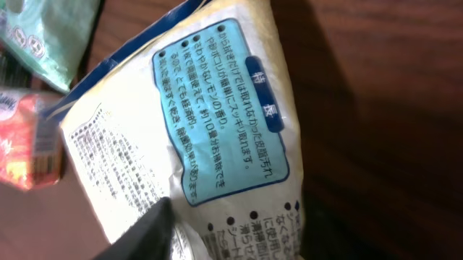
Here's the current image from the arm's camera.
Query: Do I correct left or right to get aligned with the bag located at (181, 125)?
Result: Left
